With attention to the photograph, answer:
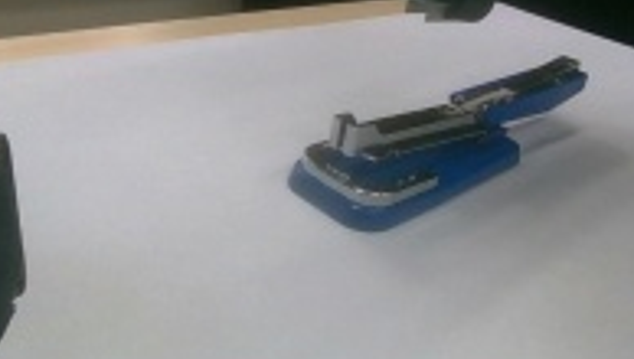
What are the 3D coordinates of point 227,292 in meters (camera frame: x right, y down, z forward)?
(-0.033, 0.041, 0.264)

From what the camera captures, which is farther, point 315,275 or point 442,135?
point 442,135

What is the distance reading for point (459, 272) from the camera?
0.978 feet

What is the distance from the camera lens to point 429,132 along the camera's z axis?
1.156 ft

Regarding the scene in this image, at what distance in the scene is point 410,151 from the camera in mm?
336

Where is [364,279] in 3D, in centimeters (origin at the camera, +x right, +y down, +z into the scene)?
(1.8, 3.8, 28.3)

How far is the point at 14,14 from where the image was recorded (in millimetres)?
1218

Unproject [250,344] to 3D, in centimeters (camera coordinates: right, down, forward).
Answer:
(-2.3, 5.5, 24.2)

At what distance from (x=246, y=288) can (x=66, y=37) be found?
283 millimetres

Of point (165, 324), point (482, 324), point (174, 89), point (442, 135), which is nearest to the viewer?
point (165, 324)

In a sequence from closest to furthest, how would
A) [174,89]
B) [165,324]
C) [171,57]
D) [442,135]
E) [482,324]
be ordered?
[165,324]
[482,324]
[442,135]
[174,89]
[171,57]

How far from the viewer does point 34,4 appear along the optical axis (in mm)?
1232

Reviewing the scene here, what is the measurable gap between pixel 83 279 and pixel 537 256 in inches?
7.52

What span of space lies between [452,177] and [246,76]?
0.533ft

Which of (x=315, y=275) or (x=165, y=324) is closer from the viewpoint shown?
(x=165, y=324)

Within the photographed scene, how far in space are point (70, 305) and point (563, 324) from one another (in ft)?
0.60

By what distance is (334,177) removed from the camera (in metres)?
0.32

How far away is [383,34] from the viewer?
0.57 m

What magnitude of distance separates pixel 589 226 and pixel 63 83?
29.0cm

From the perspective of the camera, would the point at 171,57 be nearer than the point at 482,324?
No

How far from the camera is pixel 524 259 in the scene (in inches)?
12.35

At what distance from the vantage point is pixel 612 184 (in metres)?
0.39

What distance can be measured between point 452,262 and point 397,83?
20.0 centimetres
